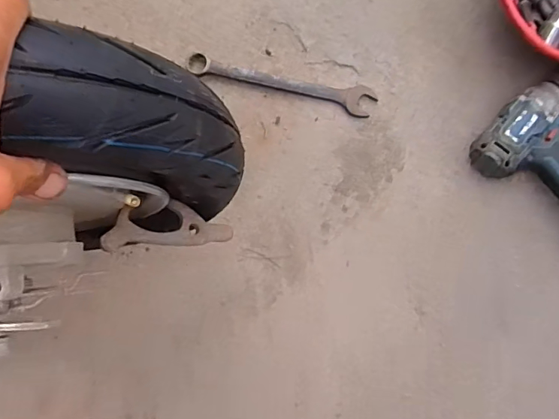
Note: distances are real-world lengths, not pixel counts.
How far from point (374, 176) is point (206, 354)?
299 millimetres

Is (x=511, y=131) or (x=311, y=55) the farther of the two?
(x=311, y=55)

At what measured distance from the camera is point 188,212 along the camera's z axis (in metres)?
0.434

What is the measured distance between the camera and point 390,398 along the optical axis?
523 mm

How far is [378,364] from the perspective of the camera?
0.529 meters

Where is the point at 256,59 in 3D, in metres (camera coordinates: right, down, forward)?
(-0.028, -0.196, 0.599)

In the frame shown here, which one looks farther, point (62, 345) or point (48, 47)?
point (62, 345)

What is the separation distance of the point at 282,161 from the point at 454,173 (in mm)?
217

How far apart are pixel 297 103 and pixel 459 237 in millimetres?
266

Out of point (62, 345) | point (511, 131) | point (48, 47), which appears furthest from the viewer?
point (62, 345)

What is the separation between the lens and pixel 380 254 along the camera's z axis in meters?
0.546

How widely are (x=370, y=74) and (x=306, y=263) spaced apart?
259 mm

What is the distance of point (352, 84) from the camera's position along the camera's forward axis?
22.81 inches

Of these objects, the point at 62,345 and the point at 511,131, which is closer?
the point at 511,131

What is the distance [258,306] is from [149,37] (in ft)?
1.230

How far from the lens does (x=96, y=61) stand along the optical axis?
8.97 inches

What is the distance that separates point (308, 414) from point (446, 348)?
0.184 meters

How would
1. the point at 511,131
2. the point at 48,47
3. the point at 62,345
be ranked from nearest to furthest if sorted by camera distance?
the point at 48,47
the point at 511,131
the point at 62,345

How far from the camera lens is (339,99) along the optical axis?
0.573 meters

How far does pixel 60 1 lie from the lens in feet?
2.063

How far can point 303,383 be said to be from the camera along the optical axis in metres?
0.536

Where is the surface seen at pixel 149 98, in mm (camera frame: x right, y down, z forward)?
(-69, -59, 250)

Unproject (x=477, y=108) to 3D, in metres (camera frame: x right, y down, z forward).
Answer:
(0.254, -0.129, 0.558)
